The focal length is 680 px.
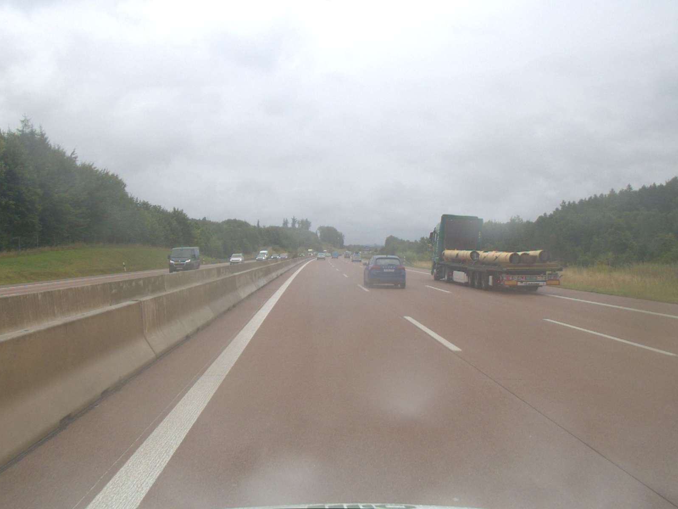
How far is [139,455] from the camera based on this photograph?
202 inches

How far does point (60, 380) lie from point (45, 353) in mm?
329

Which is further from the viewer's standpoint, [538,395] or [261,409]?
[538,395]

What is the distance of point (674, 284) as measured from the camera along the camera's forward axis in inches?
1321

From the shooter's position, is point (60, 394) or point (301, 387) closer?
point (60, 394)

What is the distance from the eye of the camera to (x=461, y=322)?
16.1 m

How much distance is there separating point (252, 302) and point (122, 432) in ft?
51.1

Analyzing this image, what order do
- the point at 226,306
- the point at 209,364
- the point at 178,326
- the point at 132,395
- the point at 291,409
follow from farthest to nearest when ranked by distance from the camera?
the point at 226,306 → the point at 178,326 → the point at 209,364 → the point at 132,395 → the point at 291,409

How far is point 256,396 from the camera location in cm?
738

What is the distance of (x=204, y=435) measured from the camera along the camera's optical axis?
19.0 feet

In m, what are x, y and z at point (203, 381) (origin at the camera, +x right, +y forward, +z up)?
(-1.64, 8.22, -1.45)

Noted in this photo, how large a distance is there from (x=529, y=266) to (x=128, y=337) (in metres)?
21.4

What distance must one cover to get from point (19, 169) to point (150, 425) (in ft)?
260

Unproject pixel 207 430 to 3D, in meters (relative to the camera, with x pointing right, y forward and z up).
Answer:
(-1.15, 5.92, -1.46)

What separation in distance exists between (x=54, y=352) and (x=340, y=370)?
3.94 metres

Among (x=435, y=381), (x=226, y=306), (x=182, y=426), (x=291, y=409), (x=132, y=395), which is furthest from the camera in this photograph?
(x=226, y=306)

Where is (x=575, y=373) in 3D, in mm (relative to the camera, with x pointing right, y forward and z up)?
(3170, 9254, -1516)

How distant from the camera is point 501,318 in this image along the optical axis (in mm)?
17203

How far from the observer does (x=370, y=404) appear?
7.04 meters

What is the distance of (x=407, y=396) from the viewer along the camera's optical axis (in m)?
7.59

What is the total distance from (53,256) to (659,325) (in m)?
71.5

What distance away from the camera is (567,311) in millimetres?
19651

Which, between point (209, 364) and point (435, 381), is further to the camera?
point (209, 364)
